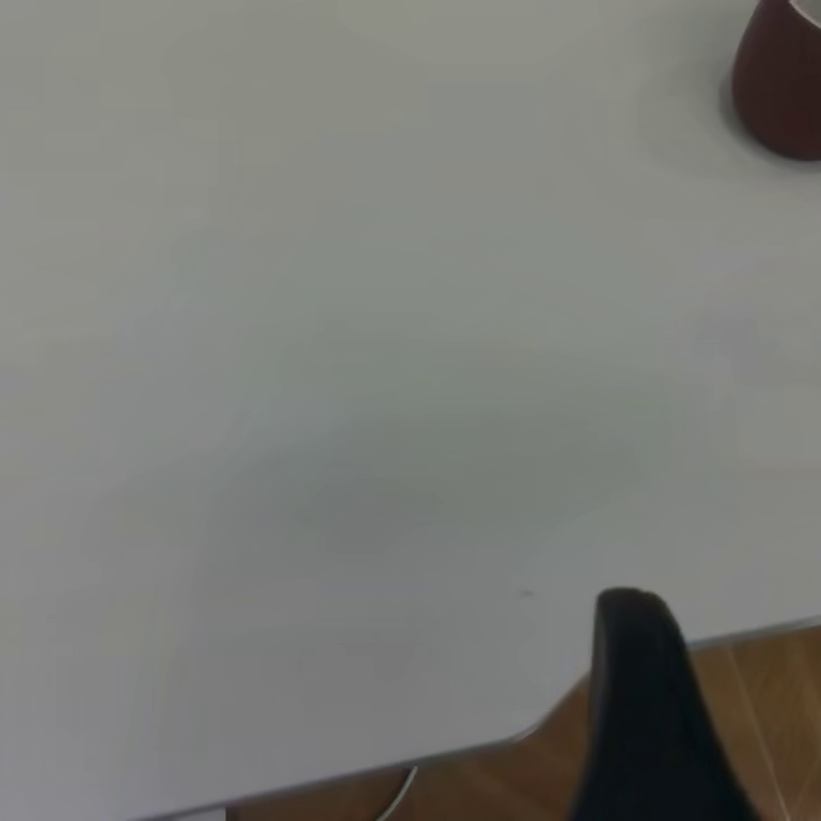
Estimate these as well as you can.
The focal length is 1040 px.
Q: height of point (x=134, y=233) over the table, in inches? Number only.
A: 0.0
